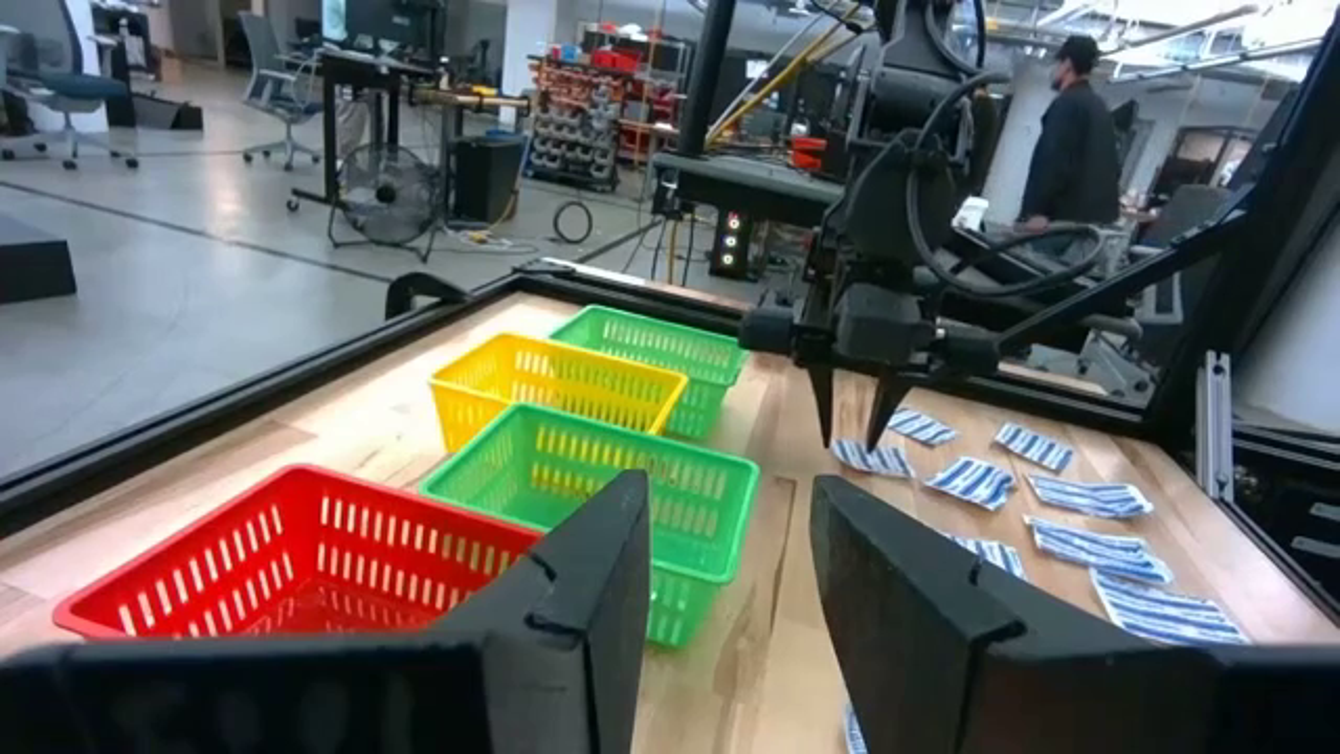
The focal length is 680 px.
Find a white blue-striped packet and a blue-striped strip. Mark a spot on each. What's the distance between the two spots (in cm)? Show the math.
White blue-striped packet: pixel (1175, 618), depth ~ 43.0 cm
Blue-striped strip: pixel (913, 426), depth ~ 64.5 cm
Offset across the image ~ 14.5 cm
Depth offset = 64.5 - 43.0 = 21.5 cm
Distance = sqrt(offset across the image**2 + depth offset**2) = sqrt(14.5**2 + 21.5**2) = 25.9 cm
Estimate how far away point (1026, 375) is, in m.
0.773
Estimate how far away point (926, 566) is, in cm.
7.4
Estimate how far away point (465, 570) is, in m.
0.317
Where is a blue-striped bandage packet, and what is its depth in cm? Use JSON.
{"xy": [970, 480], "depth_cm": 55.8}
